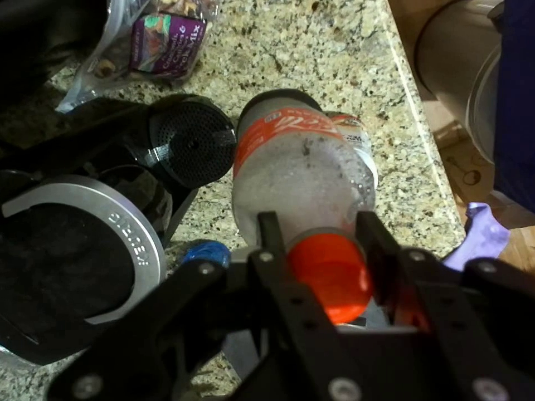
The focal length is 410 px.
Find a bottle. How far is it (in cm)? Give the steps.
Pixel: (304, 179)
Opposite edges: (232, 204), (373, 208)
Span in the image = √((373 − 232)² + (208 − 204)²) = 141 px
Real span ≈ 6.4 cm
Distance = focal length × real span ÷ span in the image = 410 × 6.4 ÷ 141 = 18.6 cm
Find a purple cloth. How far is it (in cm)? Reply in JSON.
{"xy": [485, 243], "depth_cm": 61.1}
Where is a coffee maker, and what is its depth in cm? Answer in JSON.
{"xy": [27, 244], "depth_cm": 32.5}
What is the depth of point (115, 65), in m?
0.428
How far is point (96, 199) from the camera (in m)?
0.296
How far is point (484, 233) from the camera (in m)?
0.614
